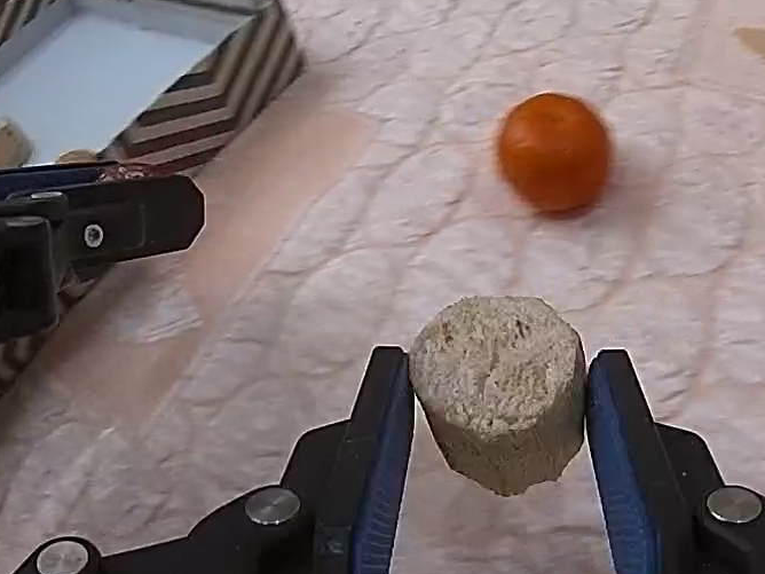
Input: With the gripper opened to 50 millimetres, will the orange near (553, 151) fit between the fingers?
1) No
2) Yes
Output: 2) Yes
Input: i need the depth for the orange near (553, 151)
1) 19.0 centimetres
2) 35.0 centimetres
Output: 1) 19.0 centimetres
